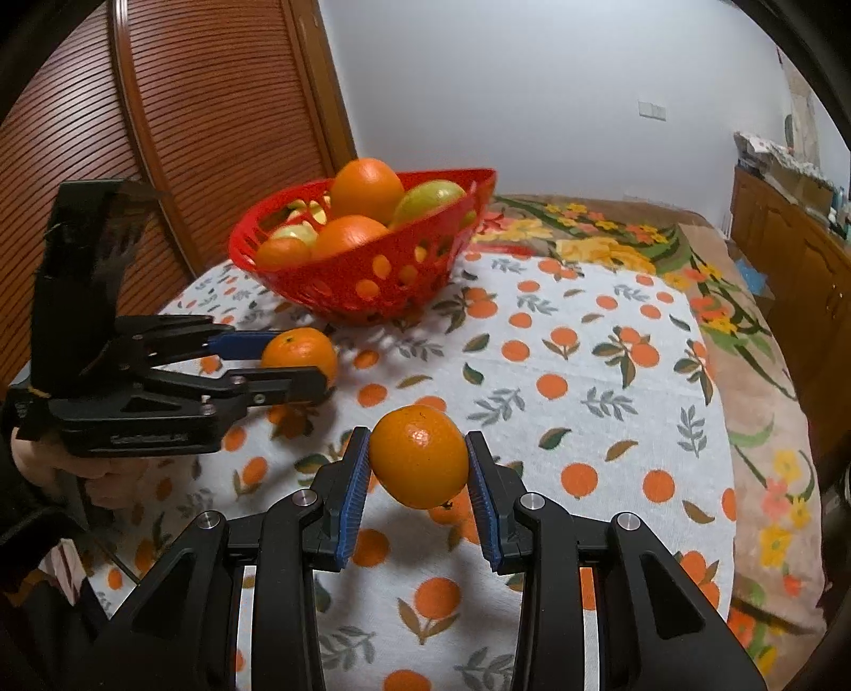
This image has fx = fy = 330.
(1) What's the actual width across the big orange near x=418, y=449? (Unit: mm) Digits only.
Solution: 33
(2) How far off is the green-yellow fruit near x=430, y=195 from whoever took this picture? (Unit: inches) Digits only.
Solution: 8.6
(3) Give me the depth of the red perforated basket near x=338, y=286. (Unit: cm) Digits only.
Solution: 19.8
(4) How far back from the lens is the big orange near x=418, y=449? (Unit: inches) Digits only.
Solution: 4.0
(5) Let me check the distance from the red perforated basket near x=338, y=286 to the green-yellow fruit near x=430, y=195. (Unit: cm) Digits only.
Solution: 9.5
